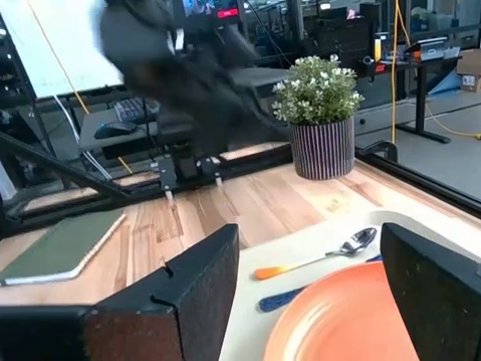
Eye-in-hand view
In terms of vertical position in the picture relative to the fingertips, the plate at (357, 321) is further down.
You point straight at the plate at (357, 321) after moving 2.8 inches to the right and 8.3 inches down.
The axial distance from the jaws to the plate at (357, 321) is 7.1 inches.
